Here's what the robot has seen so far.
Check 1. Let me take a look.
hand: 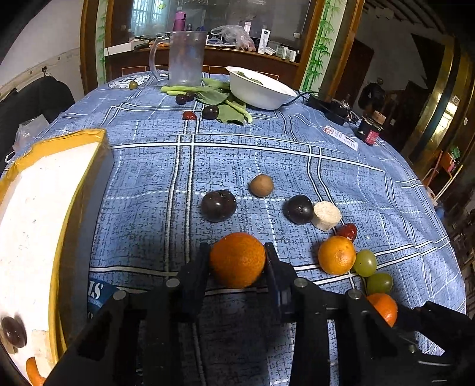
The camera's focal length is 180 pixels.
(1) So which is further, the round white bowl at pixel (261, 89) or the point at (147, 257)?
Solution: The round white bowl at pixel (261, 89).
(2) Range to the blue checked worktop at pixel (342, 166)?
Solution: Roughly 220 mm.
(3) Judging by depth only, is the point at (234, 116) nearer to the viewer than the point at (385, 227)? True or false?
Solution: False.
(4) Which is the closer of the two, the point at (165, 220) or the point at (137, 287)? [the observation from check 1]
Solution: The point at (137, 287).
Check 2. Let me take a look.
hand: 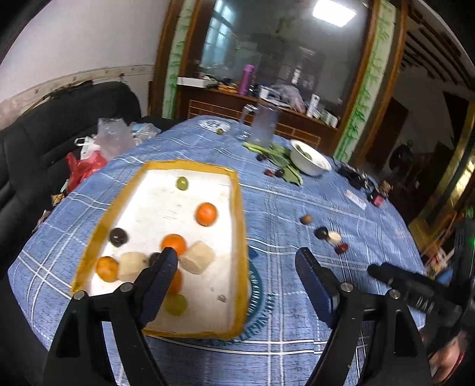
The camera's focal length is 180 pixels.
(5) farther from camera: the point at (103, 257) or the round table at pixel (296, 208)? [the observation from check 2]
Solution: The round table at pixel (296, 208).
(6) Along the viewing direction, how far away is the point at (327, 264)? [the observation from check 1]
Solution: Roughly 121 mm.
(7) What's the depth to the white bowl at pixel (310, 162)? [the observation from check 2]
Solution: Roughly 471 mm.
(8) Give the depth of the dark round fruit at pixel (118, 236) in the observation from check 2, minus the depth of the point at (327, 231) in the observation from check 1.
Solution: 48 mm.
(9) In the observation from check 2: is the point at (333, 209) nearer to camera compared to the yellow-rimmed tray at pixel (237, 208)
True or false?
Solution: False.
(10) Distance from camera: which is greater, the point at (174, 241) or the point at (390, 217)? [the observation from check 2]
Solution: The point at (390, 217).
